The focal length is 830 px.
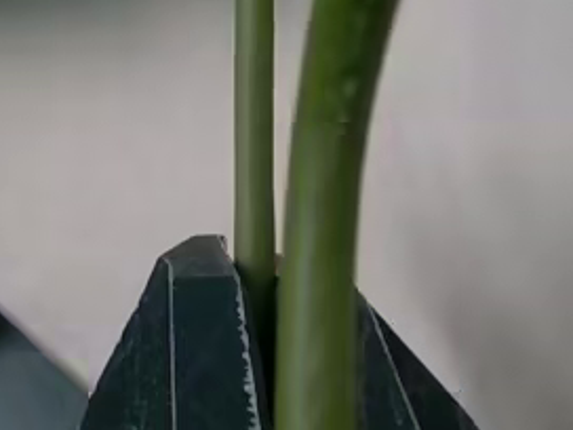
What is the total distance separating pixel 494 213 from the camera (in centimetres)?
15.0

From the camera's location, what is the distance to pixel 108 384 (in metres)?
0.069

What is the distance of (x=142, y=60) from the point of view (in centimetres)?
17.6

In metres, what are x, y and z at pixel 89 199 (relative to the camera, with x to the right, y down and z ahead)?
(-0.043, -0.004, 0.180)

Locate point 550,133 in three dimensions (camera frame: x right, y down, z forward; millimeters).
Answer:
(44, -14, 148)

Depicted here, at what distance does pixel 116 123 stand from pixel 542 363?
9.6 centimetres

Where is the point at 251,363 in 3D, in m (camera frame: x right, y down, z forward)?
(-0.003, 0.012, 0.068)

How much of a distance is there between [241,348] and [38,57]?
138 millimetres

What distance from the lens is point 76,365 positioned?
178 millimetres

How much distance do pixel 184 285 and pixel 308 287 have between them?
1.8 centimetres

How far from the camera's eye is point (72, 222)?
7.14 inches

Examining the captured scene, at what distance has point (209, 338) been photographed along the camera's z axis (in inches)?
2.76

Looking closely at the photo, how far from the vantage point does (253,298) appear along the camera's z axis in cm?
7.9

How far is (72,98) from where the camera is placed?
183 millimetres

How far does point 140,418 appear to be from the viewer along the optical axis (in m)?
0.065

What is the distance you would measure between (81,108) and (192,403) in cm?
13.0

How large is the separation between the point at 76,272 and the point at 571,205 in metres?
0.100
